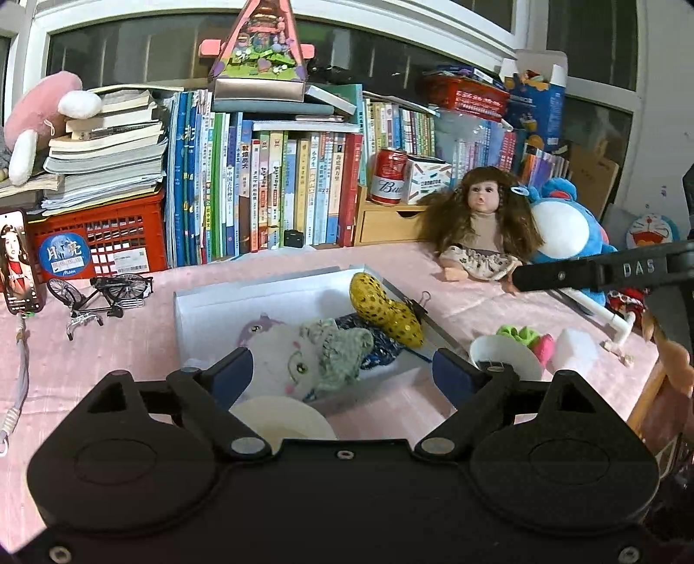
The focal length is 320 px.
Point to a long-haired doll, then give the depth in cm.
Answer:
(477,226), 59.1 cm

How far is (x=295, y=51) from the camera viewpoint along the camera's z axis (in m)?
0.500

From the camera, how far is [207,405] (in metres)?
0.073

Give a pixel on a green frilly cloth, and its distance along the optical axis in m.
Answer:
[338,347], 0.301 m

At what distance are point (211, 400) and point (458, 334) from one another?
0.410 m

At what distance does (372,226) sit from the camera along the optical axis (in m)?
0.656

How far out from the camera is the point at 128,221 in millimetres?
409

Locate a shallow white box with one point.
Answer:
(191, 304)

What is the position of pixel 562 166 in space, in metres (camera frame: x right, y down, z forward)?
(0.662, -0.328, 0.790)

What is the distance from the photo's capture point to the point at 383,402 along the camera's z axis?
31.1 cm

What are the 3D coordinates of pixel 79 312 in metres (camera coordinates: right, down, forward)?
(-0.357, 0.051, 0.324)

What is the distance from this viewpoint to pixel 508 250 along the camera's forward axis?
0.576 meters

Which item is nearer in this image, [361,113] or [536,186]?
[361,113]

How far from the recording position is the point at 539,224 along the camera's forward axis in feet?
1.844

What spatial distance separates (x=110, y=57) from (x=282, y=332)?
75.9cm

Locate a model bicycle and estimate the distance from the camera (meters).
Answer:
[100, 295], 0.377 meters

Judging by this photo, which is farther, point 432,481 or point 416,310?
point 416,310

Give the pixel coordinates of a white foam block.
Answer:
[575,352]

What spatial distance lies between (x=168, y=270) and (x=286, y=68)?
419 mm

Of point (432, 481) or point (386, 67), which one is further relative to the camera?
point (386, 67)

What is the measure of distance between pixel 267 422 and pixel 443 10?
0.940 m

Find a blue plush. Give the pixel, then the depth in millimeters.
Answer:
(564, 226), 528 millimeters

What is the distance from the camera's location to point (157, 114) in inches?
15.47
